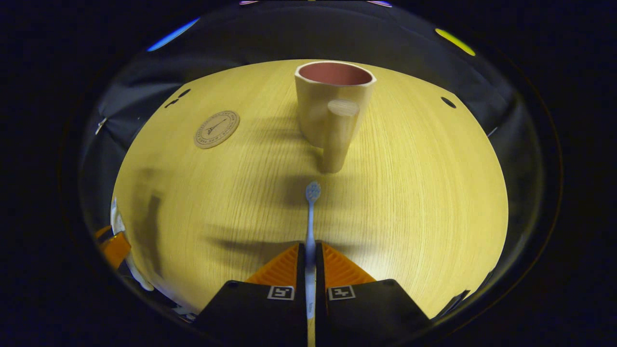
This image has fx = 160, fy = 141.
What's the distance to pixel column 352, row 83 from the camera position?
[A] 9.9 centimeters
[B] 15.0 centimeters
[B]
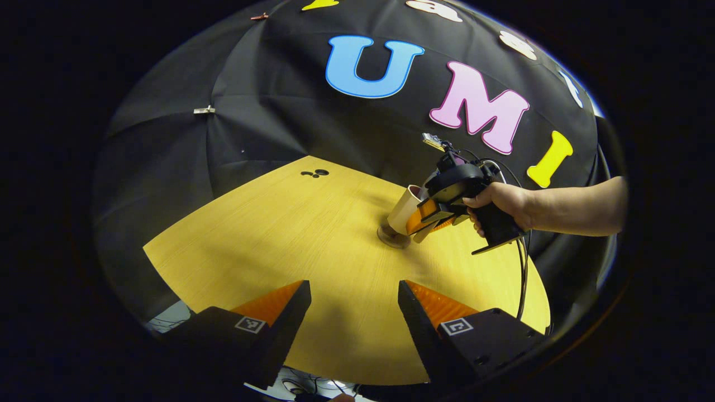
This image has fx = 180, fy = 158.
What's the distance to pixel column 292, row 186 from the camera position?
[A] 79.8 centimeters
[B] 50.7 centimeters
[B]
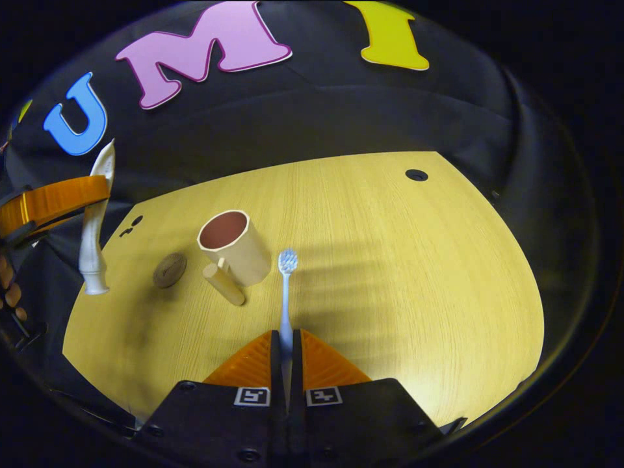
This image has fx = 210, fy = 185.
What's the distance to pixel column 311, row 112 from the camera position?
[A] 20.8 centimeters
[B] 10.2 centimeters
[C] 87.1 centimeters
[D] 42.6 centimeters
[D]
